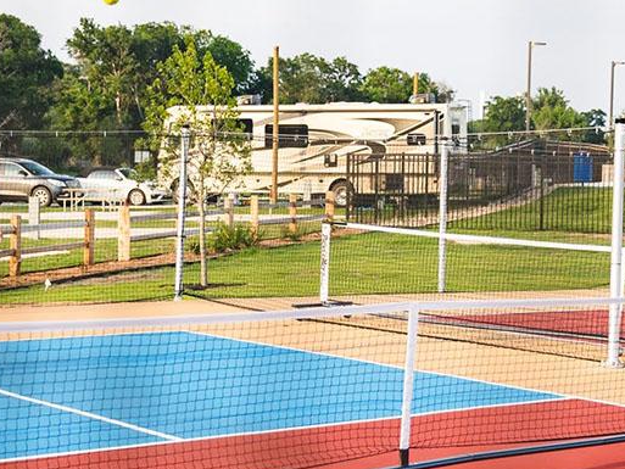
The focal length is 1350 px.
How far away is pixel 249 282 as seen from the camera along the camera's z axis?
58.2ft

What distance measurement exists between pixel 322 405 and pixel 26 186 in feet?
75.4

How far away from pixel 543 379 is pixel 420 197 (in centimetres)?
1481

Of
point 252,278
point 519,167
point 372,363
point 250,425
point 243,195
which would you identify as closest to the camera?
point 250,425

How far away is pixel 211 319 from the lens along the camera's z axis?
19.7 ft

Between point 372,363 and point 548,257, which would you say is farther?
point 548,257

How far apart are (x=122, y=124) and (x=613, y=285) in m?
38.4

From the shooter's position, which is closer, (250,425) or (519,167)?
(250,425)

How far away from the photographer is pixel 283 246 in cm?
2180

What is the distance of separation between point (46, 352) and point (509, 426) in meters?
4.51

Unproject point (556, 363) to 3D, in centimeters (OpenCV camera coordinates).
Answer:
(201, 106, 1116)

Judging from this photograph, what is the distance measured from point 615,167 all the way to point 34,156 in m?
29.2

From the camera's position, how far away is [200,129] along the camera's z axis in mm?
23558

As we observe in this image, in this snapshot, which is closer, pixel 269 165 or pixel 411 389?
pixel 411 389

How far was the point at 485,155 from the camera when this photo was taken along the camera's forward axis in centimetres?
1962

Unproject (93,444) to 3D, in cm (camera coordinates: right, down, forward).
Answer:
(-124, 118, 763)

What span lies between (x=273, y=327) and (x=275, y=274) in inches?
209

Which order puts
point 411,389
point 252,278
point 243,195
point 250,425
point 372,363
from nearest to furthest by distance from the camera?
point 411,389 < point 250,425 < point 372,363 < point 252,278 < point 243,195

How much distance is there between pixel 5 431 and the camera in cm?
788

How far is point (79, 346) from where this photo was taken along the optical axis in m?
11.9

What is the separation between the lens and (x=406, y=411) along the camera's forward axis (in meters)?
6.58

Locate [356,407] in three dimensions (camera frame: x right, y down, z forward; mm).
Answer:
(293, 1157, 9060)

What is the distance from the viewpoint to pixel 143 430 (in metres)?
8.06
